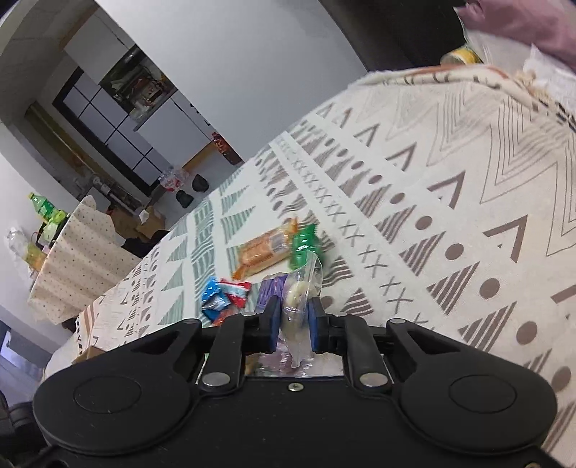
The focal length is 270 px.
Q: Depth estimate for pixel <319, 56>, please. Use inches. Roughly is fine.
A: 46 in.
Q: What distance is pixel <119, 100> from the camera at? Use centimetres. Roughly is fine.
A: 222 cm.
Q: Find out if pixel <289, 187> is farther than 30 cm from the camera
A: Yes.
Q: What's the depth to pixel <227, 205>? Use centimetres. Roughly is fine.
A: 49 cm.
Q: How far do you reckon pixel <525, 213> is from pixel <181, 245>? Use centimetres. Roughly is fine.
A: 55 cm.
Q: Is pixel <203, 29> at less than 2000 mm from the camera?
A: Yes.
